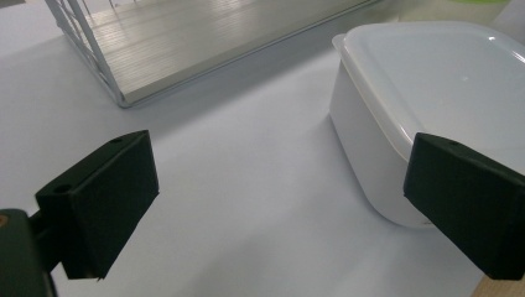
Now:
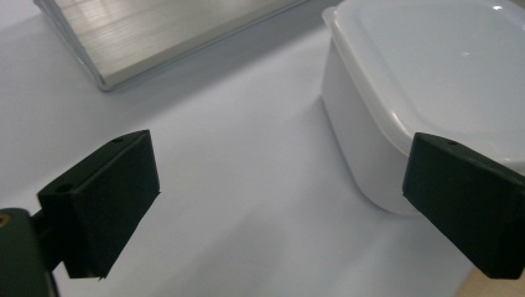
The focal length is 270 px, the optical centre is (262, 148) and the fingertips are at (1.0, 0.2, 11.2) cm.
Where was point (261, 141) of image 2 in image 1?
[272, 156]
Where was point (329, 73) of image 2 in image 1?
[339, 93]
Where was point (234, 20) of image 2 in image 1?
[247, 44]
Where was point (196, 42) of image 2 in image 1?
[210, 64]
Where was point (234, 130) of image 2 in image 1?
[246, 146]
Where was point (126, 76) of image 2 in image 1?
[145, 93]
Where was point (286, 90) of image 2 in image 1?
[296, 109]
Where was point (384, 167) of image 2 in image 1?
[393, 181]
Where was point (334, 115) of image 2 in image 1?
[343, 132]
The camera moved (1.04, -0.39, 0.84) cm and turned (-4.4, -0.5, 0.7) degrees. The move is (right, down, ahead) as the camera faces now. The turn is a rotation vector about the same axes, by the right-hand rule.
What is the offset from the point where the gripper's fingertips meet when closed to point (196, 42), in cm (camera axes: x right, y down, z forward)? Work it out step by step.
Same point in image 1: (210, 64)
Lens distortion: small
With the camera's turn undone = (210, 64) rotated by (4.4, 0.5, -0.7) degrees = (210, 41)
Disparity in x = 210 - 196 = 14 px
Pixels from centre = 210 - 262 = -52 px
Depth = (focal length * move right - pixels from centre * move ahead) / disparity = (270 * 1.04 - (-52) * 0.84) / 14 = (280.8 - (-43.68)) / 14 = 324.48 / 14 = 23.2 cm
Right of the camera = (x - centre x) * depth / focal length = (196 - 262) * 23.2 / 270 = -5.7 cm
Down from the camera = (y - centre y) * depth / focal length = (42 - 148) * 23.2 / 270 = -9.1 cm
From the fingertips = (right, down, depth) - fingertips = (-5.7, -9.1, 23.2) - (1.0, 0.2, 11.2) = (-6.7, -9.3, 12.0) cm
Between the fingers? no
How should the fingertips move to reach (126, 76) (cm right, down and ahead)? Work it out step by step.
Same point in image 1: (145, 93)
Lens distortion: small
With the camera's turn undone = (145, 93) rotated by (4.4, 0.5, -0.7) degrees = (145, 73)
Disparity in x = 145 - 126 = 19 px
Pixels from centre = 145 - 262 = -117 px
Depth = (focal length * move right - pixels from centre * move ahead) / disparity = (270 * 1.04 - (-117) * 0.84) / 19 = (280.8 - (-98.28)) / 19 = 379.08 / 19 = 20.0 cm
Right of the camera = (x - centre x) * depth / focal length = (126 - 262) * 20.0 / 270 = -10.1 cm
Down from the camera = (y - centre y) * depth / focal length = (76 - 148) * 20.0 / 270 = -5.3 cm
From the fingertips = (right, down, depth) - fingertips = (-10.1, -5.3, 20.0) - (1.0, 0.2, 11.2) = (-11.1, -5.5, 8.8) cm
Between the fingers? no
